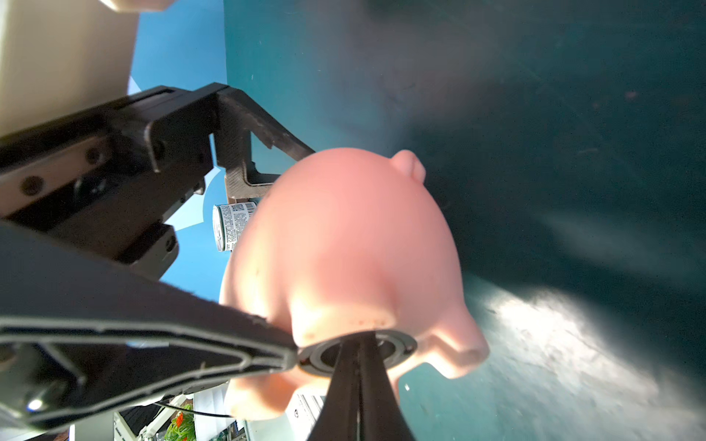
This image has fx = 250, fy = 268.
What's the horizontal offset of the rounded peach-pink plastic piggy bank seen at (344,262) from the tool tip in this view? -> 0.3 cm to the left
